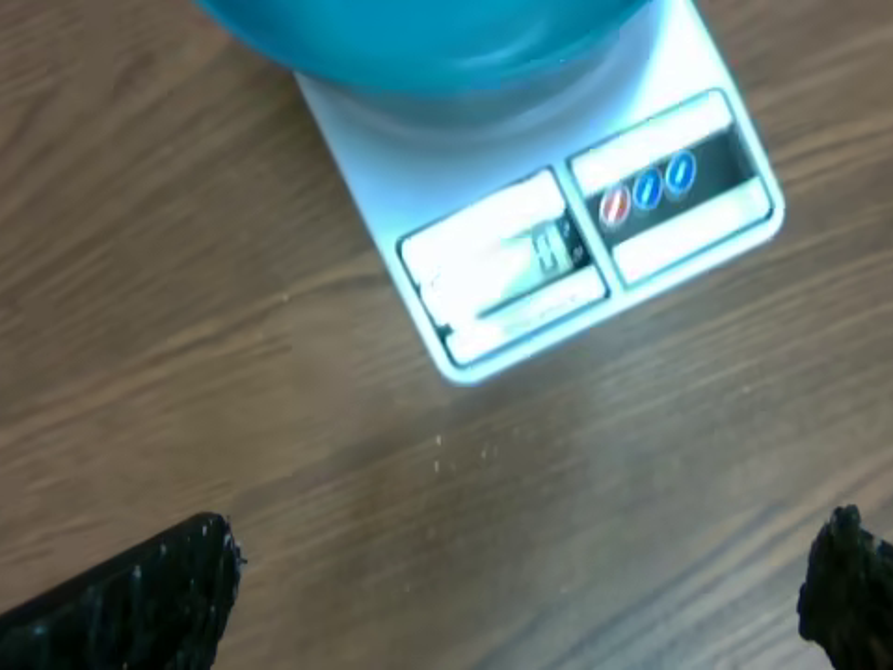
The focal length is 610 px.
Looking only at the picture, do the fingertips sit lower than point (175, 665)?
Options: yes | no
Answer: no
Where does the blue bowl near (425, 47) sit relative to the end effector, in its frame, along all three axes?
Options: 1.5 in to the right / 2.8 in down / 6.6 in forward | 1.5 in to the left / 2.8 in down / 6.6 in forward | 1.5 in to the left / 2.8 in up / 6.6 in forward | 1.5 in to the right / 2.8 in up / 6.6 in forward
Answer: 1.5 in to the left / 2.8 in up / 6.6 in forward
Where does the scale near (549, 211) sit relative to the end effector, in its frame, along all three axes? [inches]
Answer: 0.3 in to the right / 0.5 in up / 6.3 in forward.
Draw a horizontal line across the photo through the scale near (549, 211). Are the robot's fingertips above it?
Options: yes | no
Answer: no
